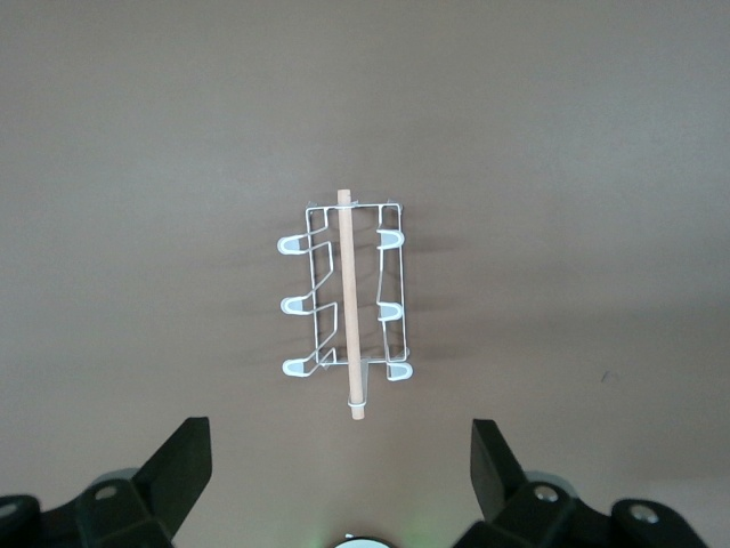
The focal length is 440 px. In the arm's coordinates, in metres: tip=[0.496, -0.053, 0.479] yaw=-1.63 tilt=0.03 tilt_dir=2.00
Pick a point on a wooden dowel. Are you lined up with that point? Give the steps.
Wooden dowel: pixel (343, 194)
Where the gripper would land: (371, 287)
Offset right in the picture ≈ -0.022 m
Offset up in the picture ≈ 0.118 m
Picture right, in the arm's axes = (cos(yaw), sin(yaw)) = (cos(-1.63), sin(-1.63)) = (-0.059, -0.998)
Picture up, in the arm's axes = (-sin(yaw), cos(yaw)) = (0.998, -0.059)
Move = offset right × picture right + offset up × picture up = -0.022 × (-0.059, -0.998) + 0.118 × (0.998, -0.059) = (0.119, 0.015) m
Goal = tip + move = (0.496, -0.053) + (0.119, 0.015) = (0.615, -0.038) m
Length of the move = √(0.119² + 0.015²) = 0.120 m
Lined up (within 0.02 m)? 0.120 ≥ 0.02, so no
